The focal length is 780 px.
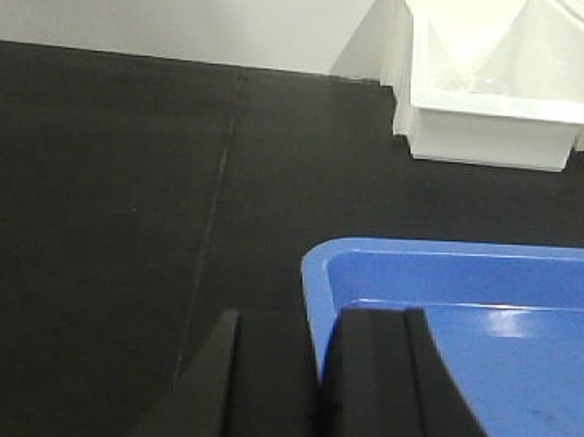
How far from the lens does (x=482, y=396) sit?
40.0 cm

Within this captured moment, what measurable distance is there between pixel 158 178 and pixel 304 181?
0.11 metres

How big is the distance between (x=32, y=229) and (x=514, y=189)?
35.8 centimetres

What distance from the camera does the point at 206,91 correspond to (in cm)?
74.6

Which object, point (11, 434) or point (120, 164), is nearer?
point (11, 434)

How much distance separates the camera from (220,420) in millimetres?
87

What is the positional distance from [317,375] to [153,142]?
0.56 metres

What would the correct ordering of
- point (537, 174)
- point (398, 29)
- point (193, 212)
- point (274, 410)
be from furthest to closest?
point (398, 29), point (537, 174), point (193, 212), point (274, 410)

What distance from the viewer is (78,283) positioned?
45.6 centimetres

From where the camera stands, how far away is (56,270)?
465 mm

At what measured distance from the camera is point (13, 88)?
70.7 cm

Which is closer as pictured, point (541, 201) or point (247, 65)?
point (541, 201)

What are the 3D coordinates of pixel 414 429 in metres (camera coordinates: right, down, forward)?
(0.013, 0.023, 0.086)

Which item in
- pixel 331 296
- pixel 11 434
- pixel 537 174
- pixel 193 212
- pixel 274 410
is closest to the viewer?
pixel 274 410

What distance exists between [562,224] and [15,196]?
1.268 feet

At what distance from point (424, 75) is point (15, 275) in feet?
1.12

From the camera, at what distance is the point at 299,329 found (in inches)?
4.23

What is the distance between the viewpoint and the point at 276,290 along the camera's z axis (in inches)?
18.50

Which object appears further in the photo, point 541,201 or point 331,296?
point 541,201

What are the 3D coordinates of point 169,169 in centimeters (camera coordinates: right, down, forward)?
(-9.2, -3.7, 59.6)

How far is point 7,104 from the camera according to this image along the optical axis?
26.44 inches

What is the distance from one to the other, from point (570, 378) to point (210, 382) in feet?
1.19

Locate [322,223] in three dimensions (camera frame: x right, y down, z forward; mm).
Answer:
(21, 4, 545)
